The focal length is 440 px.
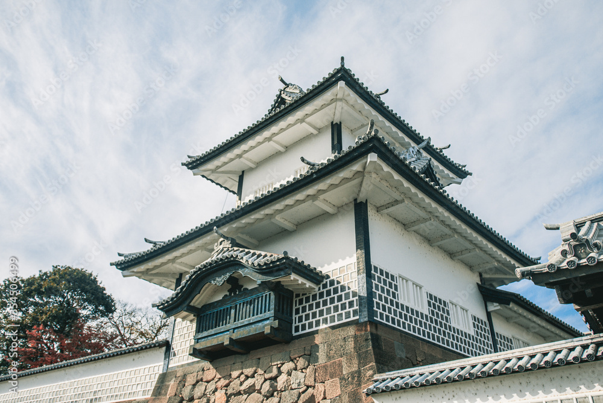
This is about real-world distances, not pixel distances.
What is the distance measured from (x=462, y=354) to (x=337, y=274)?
11.7 ft

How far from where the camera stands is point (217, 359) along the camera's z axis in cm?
958

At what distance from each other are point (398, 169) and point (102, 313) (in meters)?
25.7

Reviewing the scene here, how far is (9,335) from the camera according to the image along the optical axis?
2316 centimetres

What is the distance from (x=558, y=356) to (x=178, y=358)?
26.8ft

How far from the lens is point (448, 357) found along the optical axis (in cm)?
909

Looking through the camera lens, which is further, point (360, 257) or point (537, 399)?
point (360, 257)

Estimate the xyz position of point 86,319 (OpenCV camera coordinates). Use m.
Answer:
(-13.08, 7.19, 26.83)

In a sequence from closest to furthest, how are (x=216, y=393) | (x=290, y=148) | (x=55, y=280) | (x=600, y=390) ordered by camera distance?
(x=600, y=390), (x=216, y=393), (x=290, y=148), (x=55, y=280)

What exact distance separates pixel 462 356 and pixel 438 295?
1389 millimetres

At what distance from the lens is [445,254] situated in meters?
11.1

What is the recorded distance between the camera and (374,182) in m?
8.76

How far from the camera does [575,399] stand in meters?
5.30

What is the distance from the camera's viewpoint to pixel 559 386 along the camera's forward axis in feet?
17.9

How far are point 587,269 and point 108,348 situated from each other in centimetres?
2437

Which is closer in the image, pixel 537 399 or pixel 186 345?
pixel 537 399

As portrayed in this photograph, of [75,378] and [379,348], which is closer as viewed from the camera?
[379,348]

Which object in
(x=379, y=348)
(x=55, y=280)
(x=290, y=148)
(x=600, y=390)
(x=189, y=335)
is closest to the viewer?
(x=600, y=390)

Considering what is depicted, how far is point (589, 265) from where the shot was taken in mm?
4609

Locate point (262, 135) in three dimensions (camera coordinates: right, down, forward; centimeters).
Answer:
(-111, -190, 1261)

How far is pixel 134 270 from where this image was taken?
1184 centimetres

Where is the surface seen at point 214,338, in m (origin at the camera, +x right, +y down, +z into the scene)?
(-1.79, 2.80, 9.07)

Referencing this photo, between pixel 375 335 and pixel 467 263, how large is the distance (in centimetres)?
517
